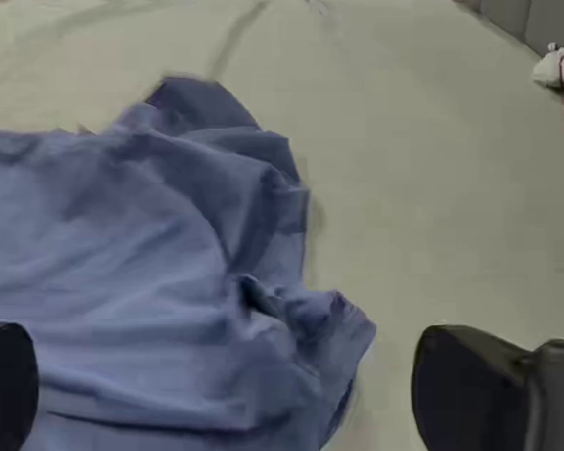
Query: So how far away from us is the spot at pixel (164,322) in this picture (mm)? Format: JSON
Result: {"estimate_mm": 205}
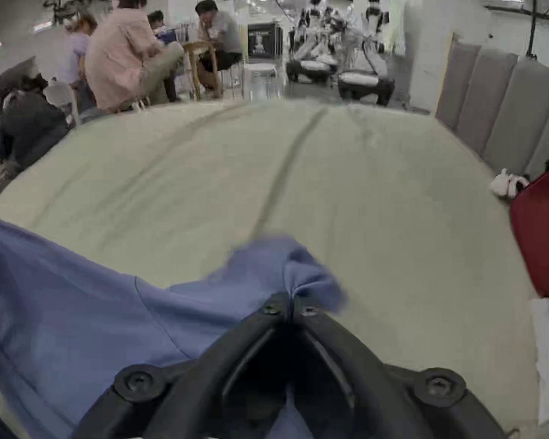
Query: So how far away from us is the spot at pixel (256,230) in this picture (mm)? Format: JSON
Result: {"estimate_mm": 269}
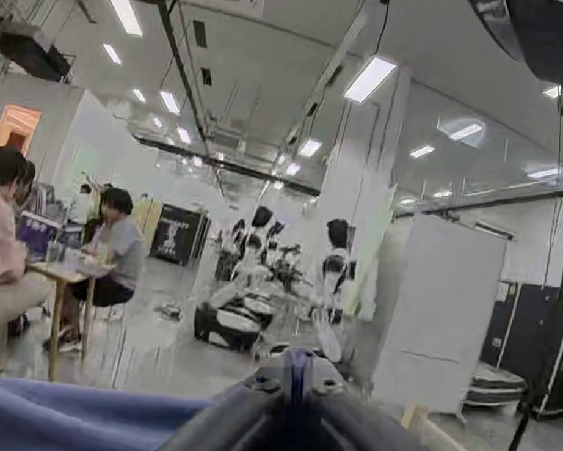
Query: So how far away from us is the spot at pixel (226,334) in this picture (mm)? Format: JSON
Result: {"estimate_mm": 3390}
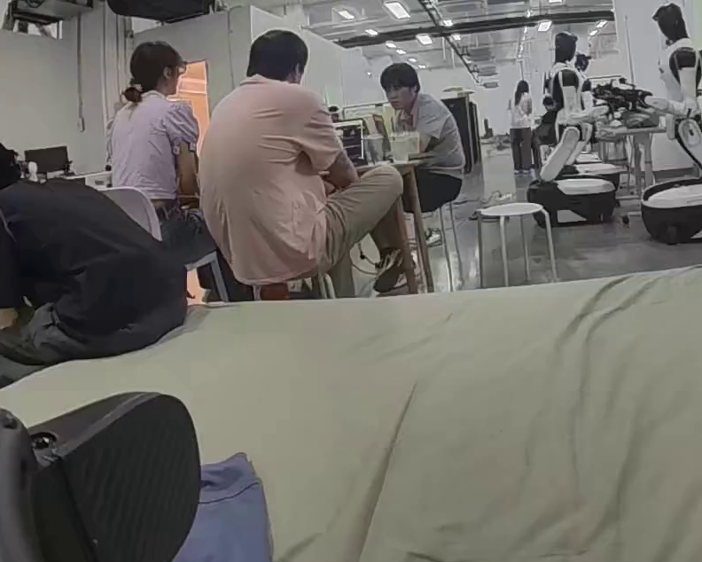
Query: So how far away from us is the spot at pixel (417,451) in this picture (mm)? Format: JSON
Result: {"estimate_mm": 605}
